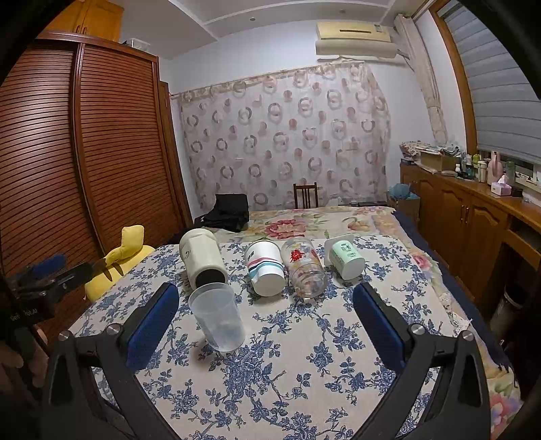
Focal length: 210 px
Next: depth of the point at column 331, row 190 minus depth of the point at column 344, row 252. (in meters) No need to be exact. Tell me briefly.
About 1.8 m.
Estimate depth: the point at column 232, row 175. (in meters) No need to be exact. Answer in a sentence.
It's about 2.3 m away.
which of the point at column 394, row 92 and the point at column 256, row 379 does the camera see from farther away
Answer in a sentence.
The point at column 394, row 92 lies farther out.
